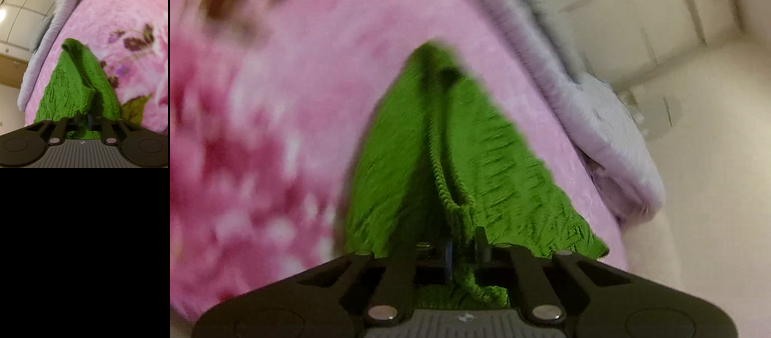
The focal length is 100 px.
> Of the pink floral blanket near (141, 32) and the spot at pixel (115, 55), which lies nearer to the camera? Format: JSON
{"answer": "pink floral blanket near (141, 32)"}
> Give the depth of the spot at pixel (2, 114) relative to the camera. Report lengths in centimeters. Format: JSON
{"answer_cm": 138.0}
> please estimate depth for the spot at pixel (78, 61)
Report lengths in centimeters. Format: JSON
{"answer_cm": 19.8}
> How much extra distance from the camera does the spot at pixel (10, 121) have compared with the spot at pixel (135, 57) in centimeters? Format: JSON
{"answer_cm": 127.5}
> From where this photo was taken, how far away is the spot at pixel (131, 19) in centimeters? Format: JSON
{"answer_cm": 14.8}
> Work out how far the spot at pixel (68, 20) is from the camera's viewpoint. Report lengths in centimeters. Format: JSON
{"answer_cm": 58.5}
